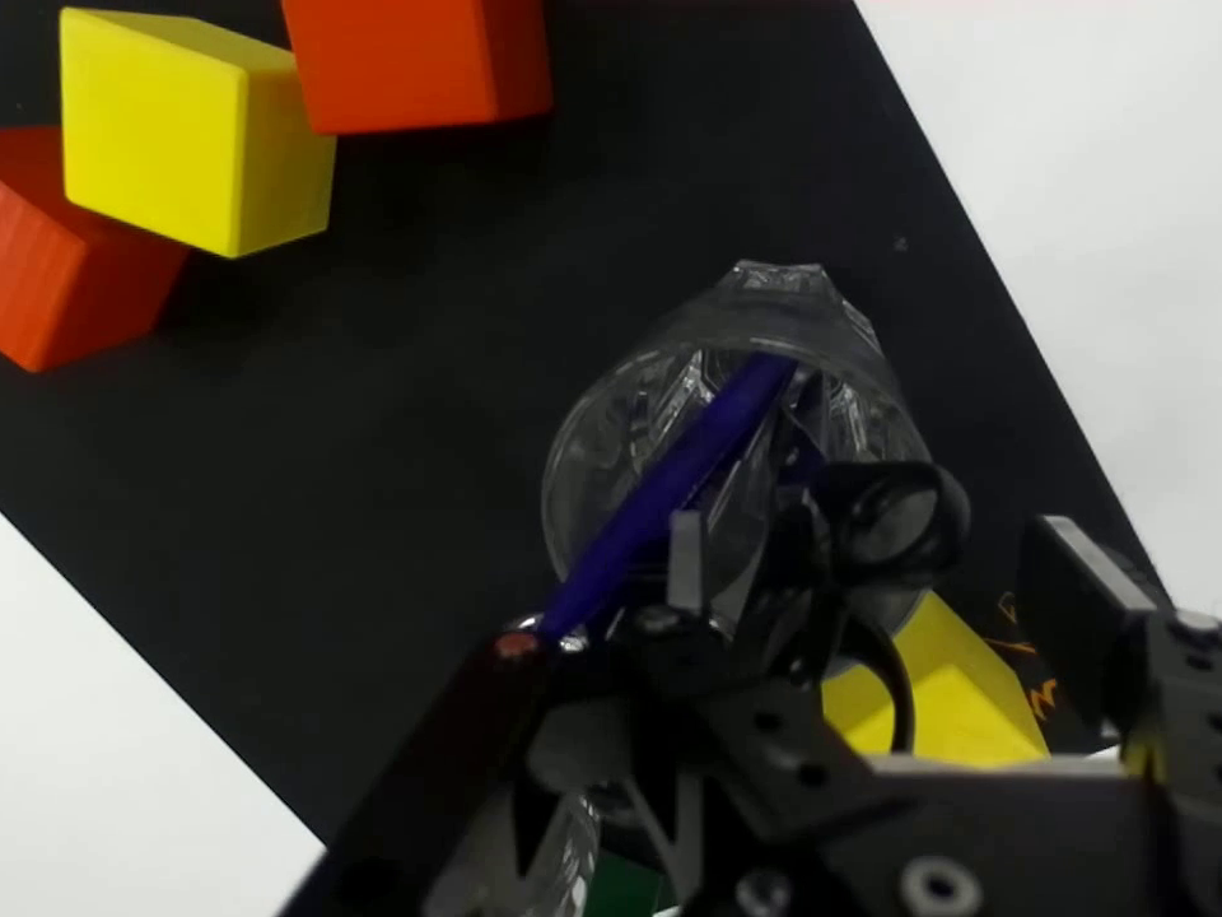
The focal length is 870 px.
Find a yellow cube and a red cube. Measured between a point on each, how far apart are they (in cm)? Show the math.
Yellow cube: at (196, 157), depth: about 22.6 cm
Red cube: at (406, 61), depth: about 20.8 cm
Offset in the image plane: about 6.3 cm
Depth offset = 22.6 - 20.8 = 1.8 cm
Distance = sqrt(offset in the image plane^2 + depth offset^2) = sqrt(6.3^2 + 1.8^2) = 6.6 cm
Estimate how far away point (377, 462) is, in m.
0.315
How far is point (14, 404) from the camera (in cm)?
33.0
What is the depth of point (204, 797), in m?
0.405
